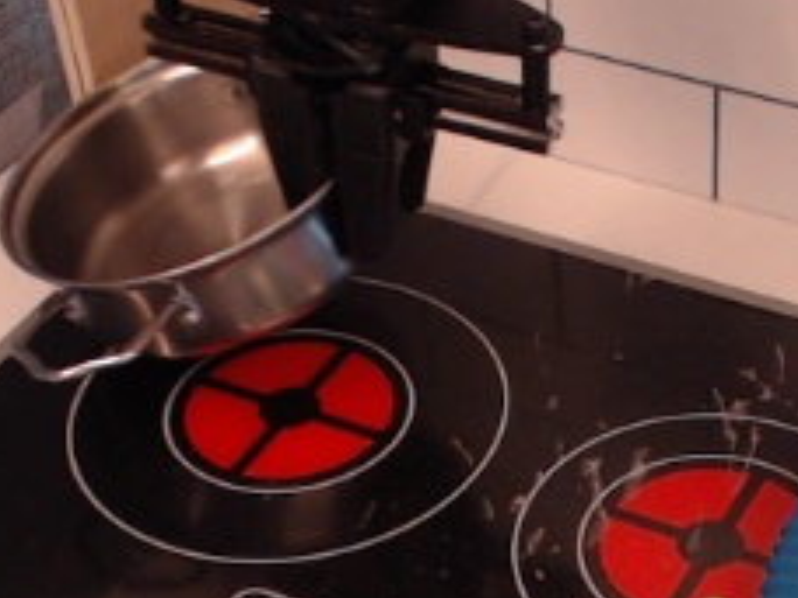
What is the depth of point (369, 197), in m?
0.495
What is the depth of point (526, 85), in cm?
47.0
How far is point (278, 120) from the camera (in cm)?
48.8
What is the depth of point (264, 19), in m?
0.482
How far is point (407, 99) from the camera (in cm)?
47.5
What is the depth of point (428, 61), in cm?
48.0
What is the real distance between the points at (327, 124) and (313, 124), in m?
0.011
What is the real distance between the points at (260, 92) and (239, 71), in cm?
1.5
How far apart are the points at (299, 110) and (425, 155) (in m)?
0.038
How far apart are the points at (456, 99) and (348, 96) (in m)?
0.024
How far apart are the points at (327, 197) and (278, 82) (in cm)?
3.8
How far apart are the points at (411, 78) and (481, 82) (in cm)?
1.6
